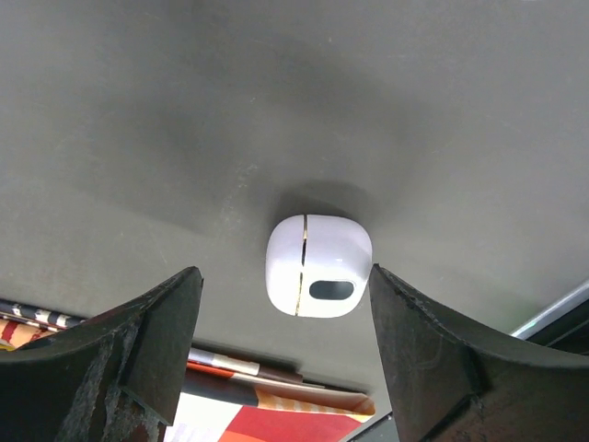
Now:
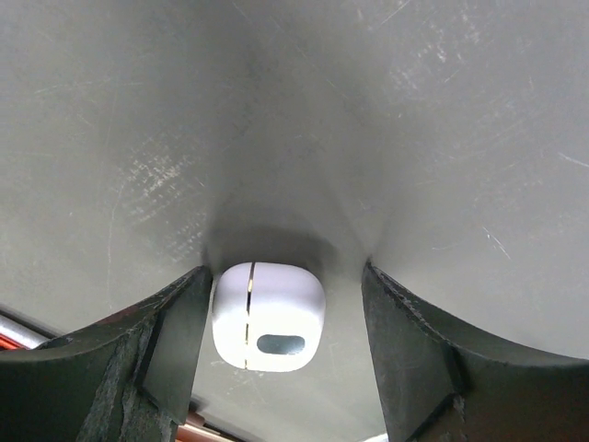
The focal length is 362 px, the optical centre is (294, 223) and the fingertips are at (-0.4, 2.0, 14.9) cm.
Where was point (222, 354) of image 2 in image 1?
[276, 305]
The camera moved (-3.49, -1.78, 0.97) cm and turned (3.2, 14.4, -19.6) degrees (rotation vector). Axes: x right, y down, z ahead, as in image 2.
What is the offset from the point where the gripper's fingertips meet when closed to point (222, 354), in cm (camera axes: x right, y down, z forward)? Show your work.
Same point in image 1: (276, 305)
Lens distortion: small
Corrected for the turn = (276, 305) rotated by (-3.2, -14.4, 19.6) degrees = (150, 304)
Shift in x = 150 − 222 = -72 px
Pixels from centre = 150 − 294 = -144 px
Depth = (focal length × move right − pixels from centre × move ahead) / shift = (362 × (-3.49) − (-144) × 0.97) / (-72) = (-1263.38 − (-139.68)) / (-72) = -1123.7 / (-72) = 15.6 cm
Right of the camera = (x − centre x) × depth / focal length = (222 − 294) × 15.6 / 362 = -3.1 cm
Down from the camera = (y − centre y) × depth / focal length = (354 − 223) × 15.6 / 362 = 5.6 cm
From the fingertips = (right, down, depth) − fingertips = (-3.1, 5.6, 15.6) − (-0.4, 2.0, 14.9) = (-2.7, 3.6, 0.7) cm
Between the fingers? no
